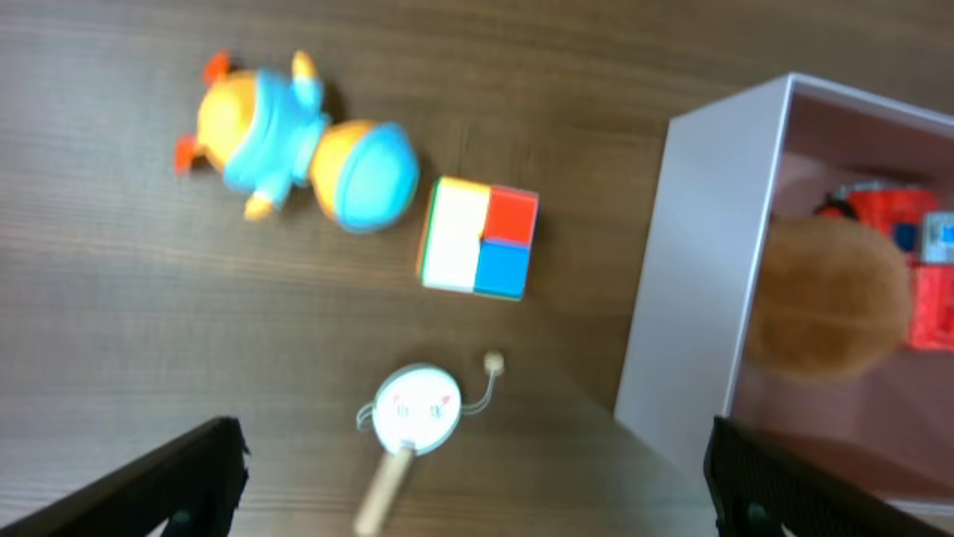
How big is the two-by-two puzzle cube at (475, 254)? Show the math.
Real span ~ 5.1 cm
Opposite edges: (469, 292), (486, 186)
Span in the image = sqrt((486 - 469)**2 + (292 - 186)**2) = 107 px
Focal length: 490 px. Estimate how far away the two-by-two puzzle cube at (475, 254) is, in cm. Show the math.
Depth = focal length * real span / span in the image = 490 * 5.1 / 107 = 23.4 cm
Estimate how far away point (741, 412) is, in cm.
32.3
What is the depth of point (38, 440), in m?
0.245
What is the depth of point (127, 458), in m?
0.254
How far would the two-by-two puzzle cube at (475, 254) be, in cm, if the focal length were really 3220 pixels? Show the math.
Depth = focal length * real span / span in the image = 3220 * 5.1 / 107 = 153.5 cm
